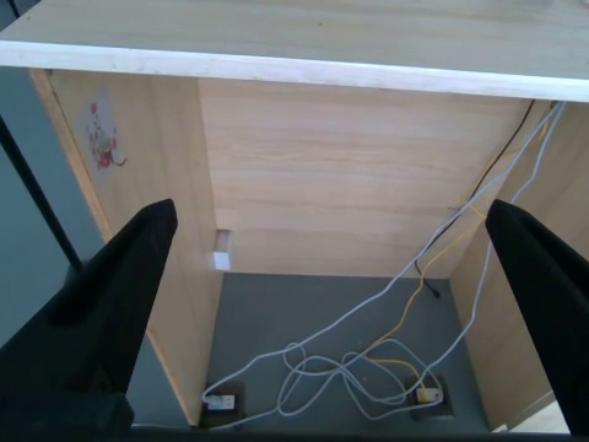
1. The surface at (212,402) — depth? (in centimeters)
Estimated at 106.4 cm.
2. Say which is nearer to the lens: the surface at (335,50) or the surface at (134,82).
It's the surface at (335,50).
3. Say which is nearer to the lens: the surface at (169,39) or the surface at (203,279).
The surface at (169,39), it seems.
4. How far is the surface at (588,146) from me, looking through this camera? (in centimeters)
Depth: 78.6 cm.
